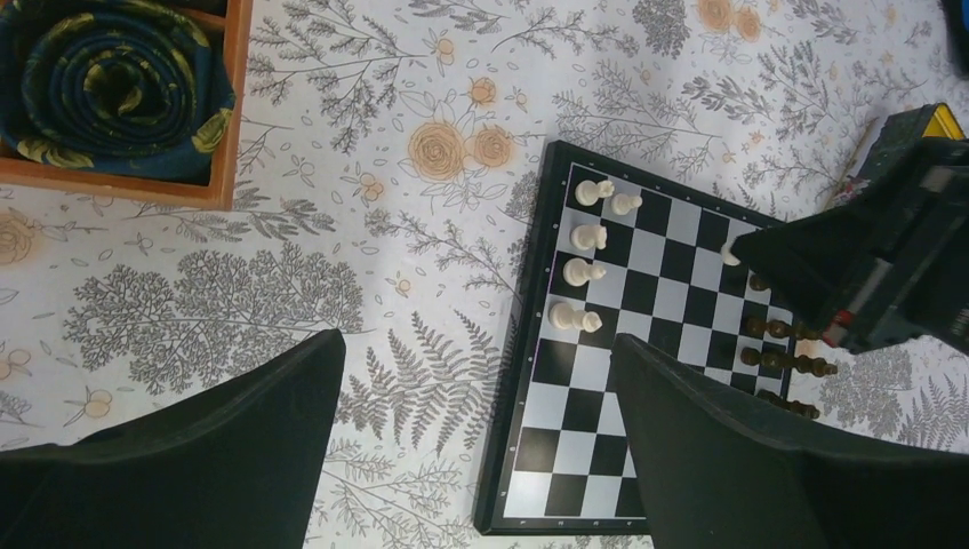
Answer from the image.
In the left-right direction, the board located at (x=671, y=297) is displaced from the claw by 14.9 cm to the right.
Aligning the TCP with the cloth located at (x=119, y=97) requires a shift to the left.
To bring the tool in line with the small cream pawn located at (x=590, y=191), nudge it right.
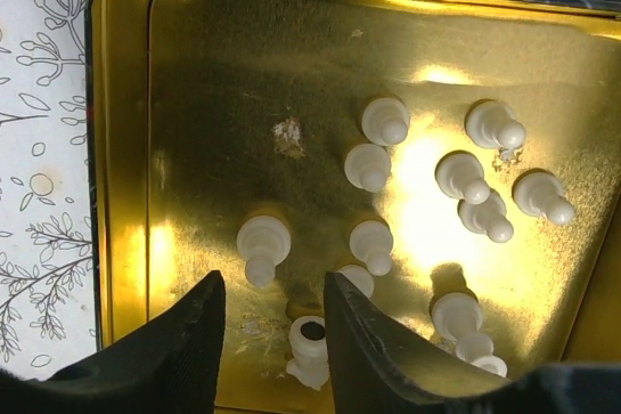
In the left-right direction, the small cream pawn located at (x=264, y=234) is displaced from the claw by 0.4 cm to the left.
